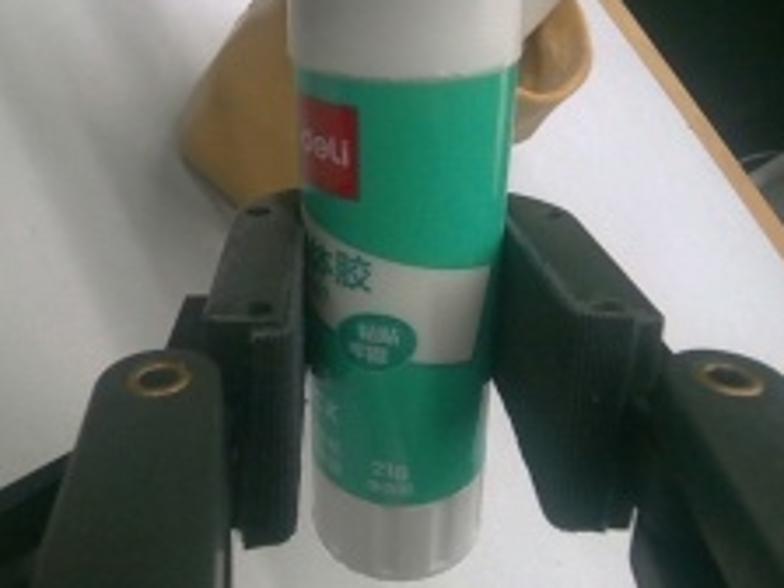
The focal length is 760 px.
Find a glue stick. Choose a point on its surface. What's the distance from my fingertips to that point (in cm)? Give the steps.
Where the fingertips would meet: at (379, 250), depth ≈ 11.2 cm
Glue stick: at (404, 19), depth ≈ 7.3 cm
Forward = object depth - fingertip depth = 7.3 - 11.2 = -3.9 cm
Right of the fingertips ≈ -0.1 cm
Down from the fingertips ≈ -2.4 cm
Distance = √(forward² + right² + down²) = √((-3.9)² + (-0.1)² + (-2.4)²) = 4.6 cm
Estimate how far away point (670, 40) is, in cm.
182.0
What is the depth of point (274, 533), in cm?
7.5
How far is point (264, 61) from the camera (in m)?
0.16
